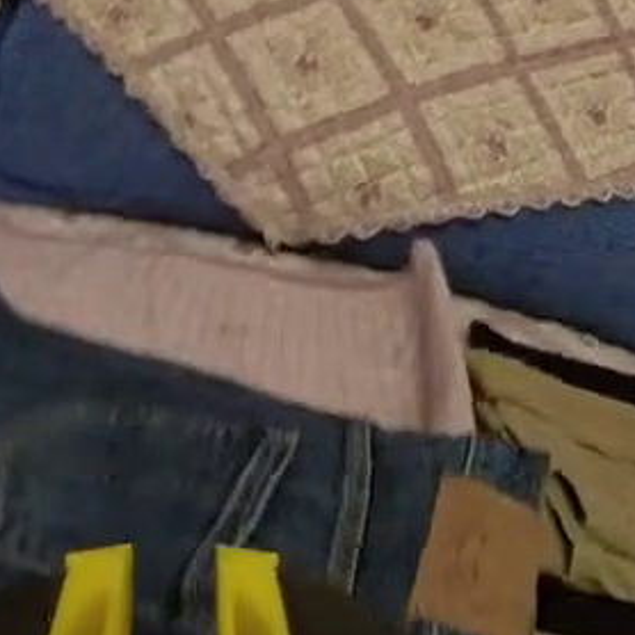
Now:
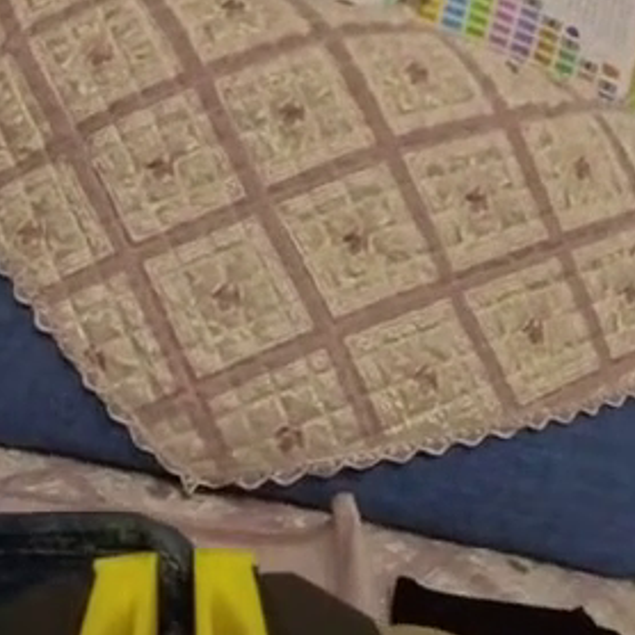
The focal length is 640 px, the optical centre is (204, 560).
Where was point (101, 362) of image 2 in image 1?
[190, 123]
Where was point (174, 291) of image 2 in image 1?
[258, 60]
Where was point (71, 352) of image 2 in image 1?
[161, 115]
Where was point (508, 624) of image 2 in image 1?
[578, 374]
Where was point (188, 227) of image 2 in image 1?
[269, 6]
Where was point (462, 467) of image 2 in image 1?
[532, 230]
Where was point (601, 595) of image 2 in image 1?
out of view
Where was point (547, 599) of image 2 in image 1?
[614, 364]
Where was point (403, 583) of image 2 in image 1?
[477, 326]
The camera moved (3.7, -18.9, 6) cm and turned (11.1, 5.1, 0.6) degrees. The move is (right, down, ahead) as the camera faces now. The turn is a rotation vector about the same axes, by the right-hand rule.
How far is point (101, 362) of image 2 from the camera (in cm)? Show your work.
In image 1: (190, 123)
Lens distortion: too large to triangulate
Depth ≈ 83.0 cm
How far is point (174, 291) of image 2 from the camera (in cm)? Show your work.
In image 1: (258, 60)
Lens distortion: too large to triangulate
Depth ≈ 80.7 cm
